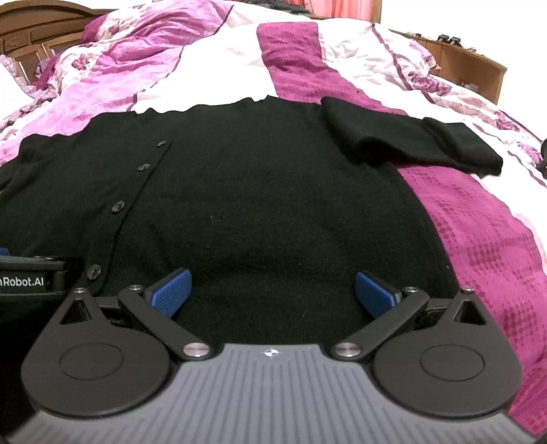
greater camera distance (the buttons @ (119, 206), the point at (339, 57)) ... point at (339, 57)
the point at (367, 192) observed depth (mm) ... 192
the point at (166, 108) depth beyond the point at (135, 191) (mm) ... 214
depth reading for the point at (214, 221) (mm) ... 167
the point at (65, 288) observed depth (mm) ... 115
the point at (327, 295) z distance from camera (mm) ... 132
